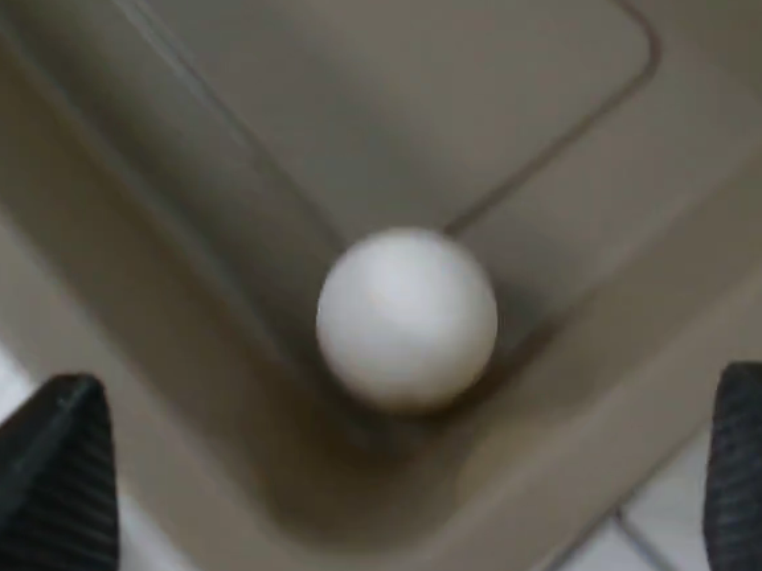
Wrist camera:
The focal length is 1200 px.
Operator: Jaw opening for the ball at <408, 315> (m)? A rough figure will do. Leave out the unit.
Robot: 0.04
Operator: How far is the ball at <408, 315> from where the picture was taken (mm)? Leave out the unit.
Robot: 246
